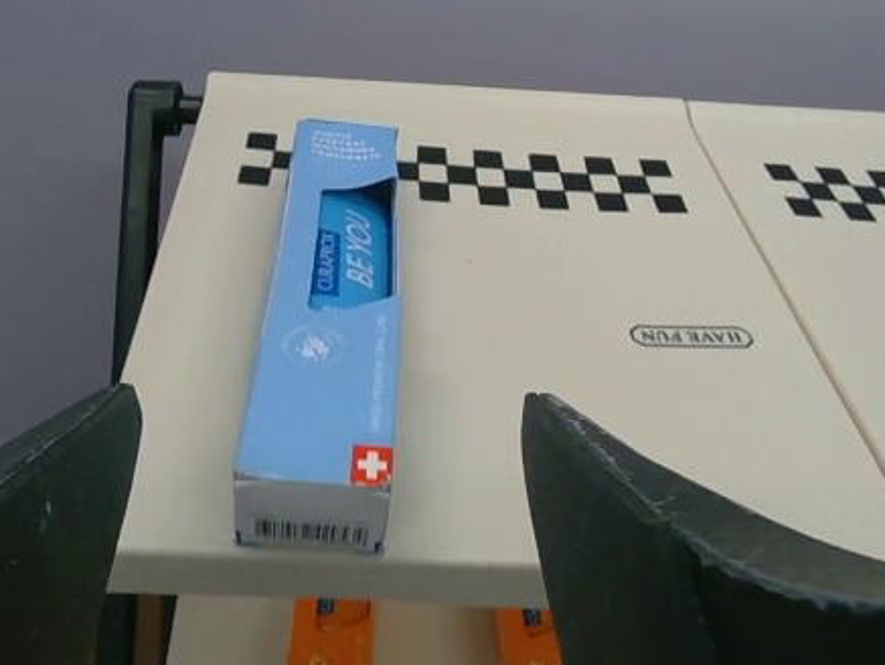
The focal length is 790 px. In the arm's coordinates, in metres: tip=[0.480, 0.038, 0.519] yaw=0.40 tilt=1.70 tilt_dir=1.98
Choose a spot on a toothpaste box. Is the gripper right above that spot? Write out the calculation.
Toothpaste box: pixel (314, 453)
Spot straight below the gripper: (321, 591)
Offset right in the picture ≈ -0.002 m
Offset up in the picture ≈ 0.015 m
Picture right, in the arm's axes = (cos(yaw), sin(yaw)) = (cos(0.40), sin(0.40)) = (0.921, 0.389)
Picture up, in the arm's axes = (-sin(yaw), cos(yaw)) = (-0.389, 0.921)
Move = offset right × picture right + offset up × picture up = -0.002 × (0.921, 0.389) + 0.015 × (-0.389, 0.921) = (-0.008, 0.013) m
Goal = tip + move = (0.480, 0.038) + (-0.008, 0.013) = (0.472, 0.051) m
Length of the move = √((-0.008)² + 0.013²) = 0.015 m
Lined up (within 0.02 m)? 0.015 < 0.02, so yes
